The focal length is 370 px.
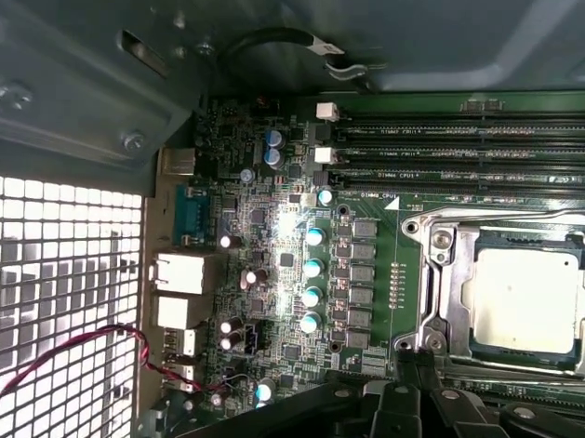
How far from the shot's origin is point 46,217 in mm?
116

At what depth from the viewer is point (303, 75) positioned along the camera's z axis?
0.543 feet

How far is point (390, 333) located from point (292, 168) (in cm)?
9.2

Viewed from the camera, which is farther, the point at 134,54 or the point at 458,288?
the point at 458,288

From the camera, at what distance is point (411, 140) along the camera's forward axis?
0.171 meters

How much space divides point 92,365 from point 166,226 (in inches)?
2.65

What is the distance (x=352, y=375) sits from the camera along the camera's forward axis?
0.175 metres

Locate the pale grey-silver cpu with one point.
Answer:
(524, 300)

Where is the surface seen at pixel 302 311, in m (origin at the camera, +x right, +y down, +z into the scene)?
(0.005, 0.045, 0.181)

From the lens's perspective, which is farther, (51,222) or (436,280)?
(436,280)

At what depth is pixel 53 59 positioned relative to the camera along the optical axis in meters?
0.090

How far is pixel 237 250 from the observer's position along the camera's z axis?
191mm

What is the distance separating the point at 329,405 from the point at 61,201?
10.6 centimetres

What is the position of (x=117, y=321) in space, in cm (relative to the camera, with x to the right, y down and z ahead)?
(-7.2, 4.2, 15.0)

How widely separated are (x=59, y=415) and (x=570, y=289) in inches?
7.81

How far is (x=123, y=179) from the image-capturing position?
0.487ft

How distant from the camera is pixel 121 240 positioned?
150 mm

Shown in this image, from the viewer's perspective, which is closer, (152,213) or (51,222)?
(51,222)
